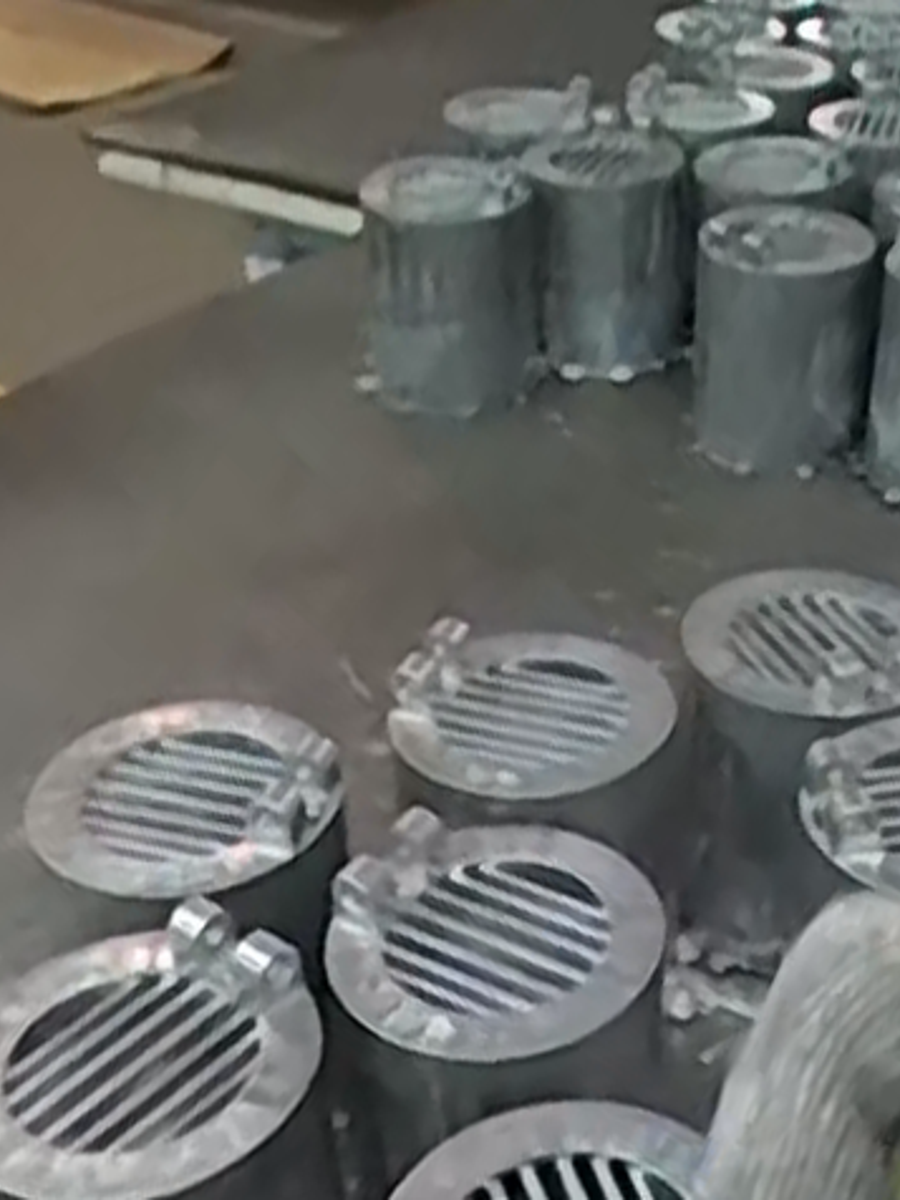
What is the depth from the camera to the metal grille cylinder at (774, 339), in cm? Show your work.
Edge pixels: (785, 203), (785, 472)
Real span parallel to the image plane ≈ 13.9 cm
Apparent span = 472 - 203 = 269 px
Focal length ≈ 1780 px
Depth = focal length × real span / apparent span = 1780 × 13.9 / 269 = 92.0 cm
